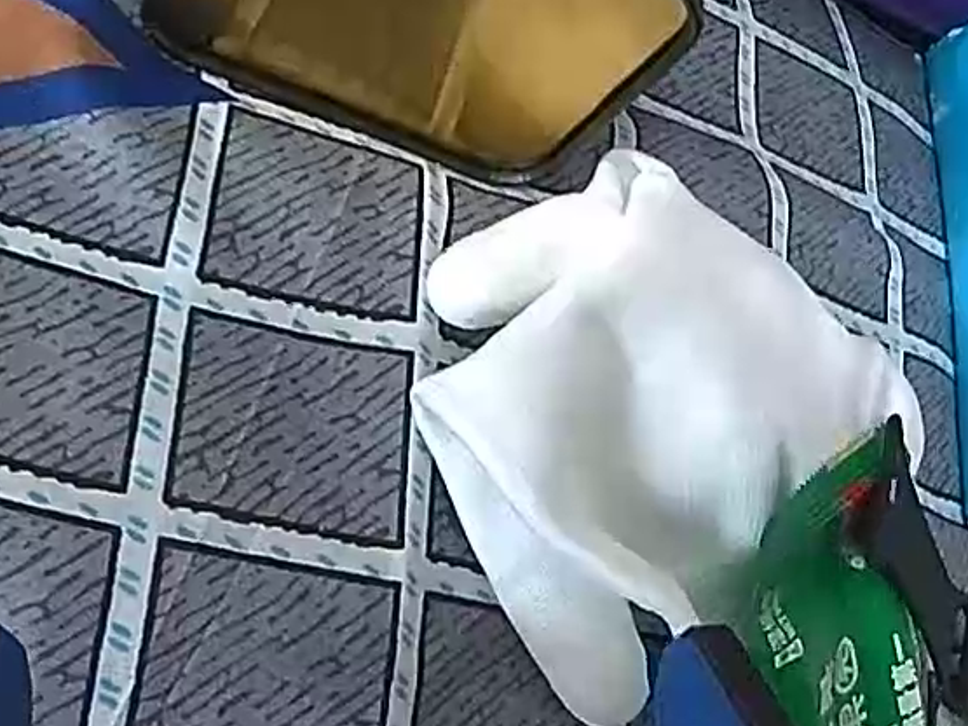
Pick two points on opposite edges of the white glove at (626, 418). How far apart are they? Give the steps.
Physical size: about 7.1 cm
Edges: (466, 240), (752, 558)
Size in pixels = sqrt((752 - 466)^2 + (558 - 240)^2) = 428 px
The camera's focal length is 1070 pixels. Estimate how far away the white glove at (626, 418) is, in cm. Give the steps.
Depth = focal length * physical size / size in pixels = 1070 * 7.1 / 428 = 17.8 cm
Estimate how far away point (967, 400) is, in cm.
24.0
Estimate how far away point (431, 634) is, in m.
0.162
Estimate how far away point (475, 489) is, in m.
0.161
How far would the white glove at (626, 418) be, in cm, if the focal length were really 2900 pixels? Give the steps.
Depth = focal length * physical size / size in pixels = 2900 * 7.1 / 428 = 48.1 cm
